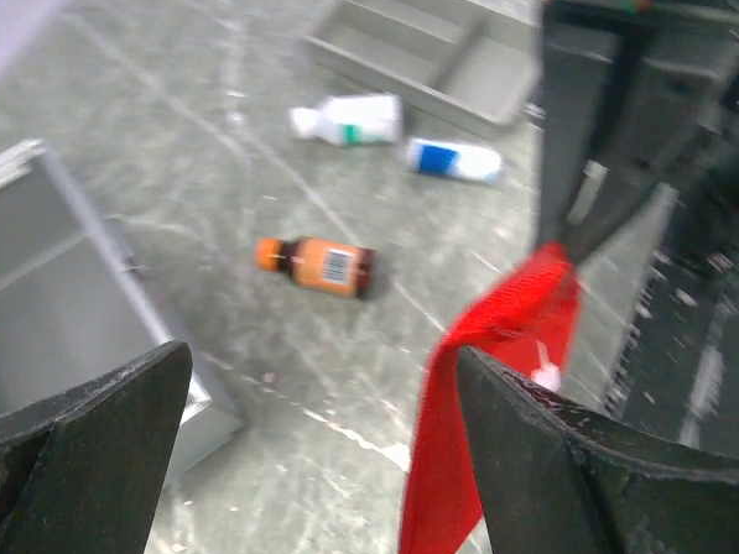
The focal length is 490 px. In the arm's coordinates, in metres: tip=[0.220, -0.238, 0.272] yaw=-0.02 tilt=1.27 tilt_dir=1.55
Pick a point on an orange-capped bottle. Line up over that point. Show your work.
Orange-capped bottle: pixel (322, 265)
Spot straight below the gripper: (353, 445)
Gap right in the picture ≈ -0.025 m
Gap up in the picture ≈ 0.140 m
Picture right, in the arm's axes = (cos(yaw), sin(yaw)) = (cos(-0.02), sin(-0.02)) = (1.000, -0.020)
Picture up, in the arm's axes = (-sin(yaw), cos(yaw)) = (0.020, 1.000)
Move = gap right * picture right + gap up * picture up = -0.025 * (1.000, -0.020) + 0.140 * (0.020, 1.000) = (-0.022, 0.141) m
Goal = tip + move = (0.220, -0.238) + (-0.022, 0.141) = (0.198, -0.097) m
Length of the move = sqrt((-0.022)^2 + 0.141^2) = 0.143 m
Lined up before moving (within 0.02 m)? 0.143 >= 0.02, so no
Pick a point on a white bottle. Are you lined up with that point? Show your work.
White bottle: pixel (355, 119)
Spot straight below the gripper: (353, 445)
Gap right in the picture ≈ 0.004 m
Gap up in the picture ≈ 0.293 m
Picture right, in the arm's axes = (cos(yaw), sin(yaw)) = (cos(-0.02), sin(-0.02)) = (1.000, -0.020)
Picture up, in the arm's axes = (-sin(yaw), cos(yaw)) = (0.020, 1.000)
Move = gap right * picture right + gap up * picture up = 0.004 * (1.000, -0.020) + 0.293 * (0.020, 1.000) = (0.010, 0.293) m
Goal = tip + move = (0.220, -0.238) + (0.010, 0.293) = (0.230, 0.055) m
Length of the move = sqrt(0.010^2 + 0.293^2) = 0.293 m
Lined up (within 0.02 m)? 0.293 >= 0.02, so no
